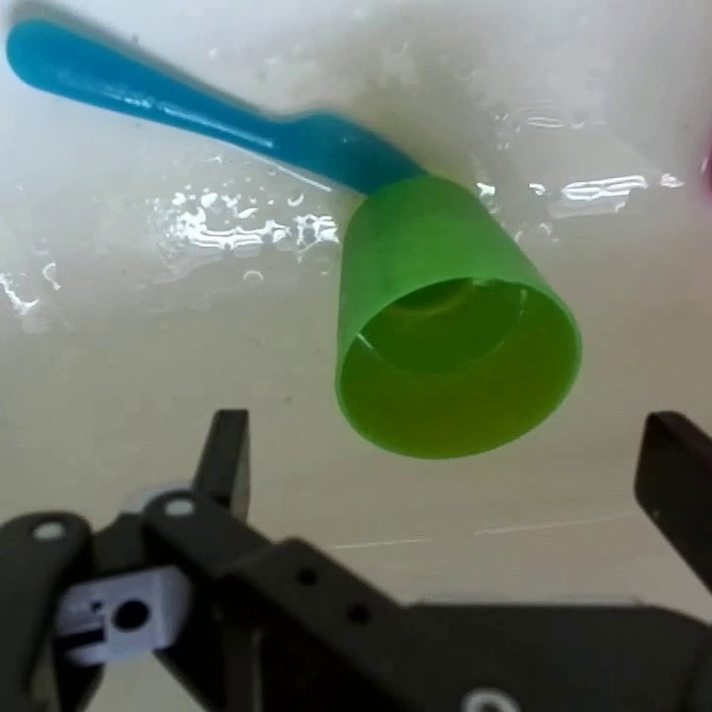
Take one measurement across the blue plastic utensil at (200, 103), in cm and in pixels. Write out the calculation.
Physical size ≈ 14.9 cm
Edge pixels: (7, 42), (422, 174)
Apparent size = √((422 − 7)² + (174 − 42)²) = 435 px
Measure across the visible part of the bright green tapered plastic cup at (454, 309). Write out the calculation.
Physical size ≈ 7.2 cm
Edge pixels: (339, 402), (522, 255)
Apparent size = √((522 − 339)² + (402 − 255)²) = 235 px
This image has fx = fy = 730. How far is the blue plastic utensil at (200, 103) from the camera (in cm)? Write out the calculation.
Distance = focal length × physical size ÷ apparent size = 730 × 14.9 ÷ 435 = 25.0 cm
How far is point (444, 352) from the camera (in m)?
0.269
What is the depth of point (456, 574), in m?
0.383
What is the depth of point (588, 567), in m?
0.410
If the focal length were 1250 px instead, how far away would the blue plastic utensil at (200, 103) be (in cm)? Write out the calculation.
Distance = focal length × physical size ÷ apparent size = 1250 × 14.9 ÷ 435 = 42.8 cm
